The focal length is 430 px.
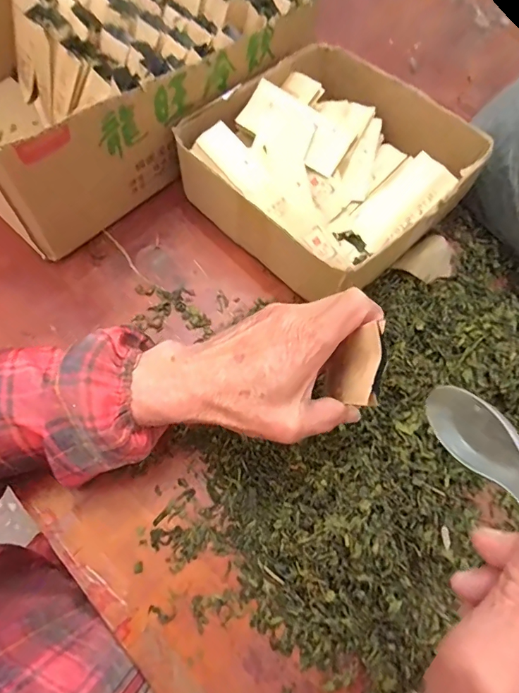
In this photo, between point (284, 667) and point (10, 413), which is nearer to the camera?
point (10, 413)

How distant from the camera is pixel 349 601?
12.45 inches

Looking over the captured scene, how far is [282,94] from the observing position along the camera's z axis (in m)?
0.426

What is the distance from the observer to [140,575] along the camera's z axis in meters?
0.323

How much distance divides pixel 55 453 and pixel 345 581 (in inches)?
8.83

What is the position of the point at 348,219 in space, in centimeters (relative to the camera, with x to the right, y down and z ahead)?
(8.9, -12.6, 42.7)

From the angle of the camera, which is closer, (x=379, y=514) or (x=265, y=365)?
(x=265, y=365)

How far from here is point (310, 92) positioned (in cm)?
43.3

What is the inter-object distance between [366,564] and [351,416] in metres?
0.110

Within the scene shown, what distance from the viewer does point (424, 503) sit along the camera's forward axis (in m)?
0.324

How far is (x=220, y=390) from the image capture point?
278mm

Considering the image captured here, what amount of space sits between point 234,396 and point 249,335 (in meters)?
0.042

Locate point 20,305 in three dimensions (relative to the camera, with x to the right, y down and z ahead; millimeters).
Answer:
(-231, -39, 416)

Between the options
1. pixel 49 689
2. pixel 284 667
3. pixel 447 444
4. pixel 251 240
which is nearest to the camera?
pixel 447 444

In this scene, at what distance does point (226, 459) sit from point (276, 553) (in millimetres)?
81

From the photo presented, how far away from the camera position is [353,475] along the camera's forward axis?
1.076ft

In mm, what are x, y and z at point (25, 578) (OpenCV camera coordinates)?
(-203, 201, 373)

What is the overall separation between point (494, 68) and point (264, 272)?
0.451 metres

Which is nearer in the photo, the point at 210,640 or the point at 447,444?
the point at 447,444

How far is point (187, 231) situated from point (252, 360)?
0.221 m

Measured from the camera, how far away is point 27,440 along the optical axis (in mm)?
285

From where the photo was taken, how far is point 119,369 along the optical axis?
285mm

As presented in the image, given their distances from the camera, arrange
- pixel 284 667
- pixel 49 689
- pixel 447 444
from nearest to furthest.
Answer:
pixel 447 444 < pixel 49 689 < pixel 284 667
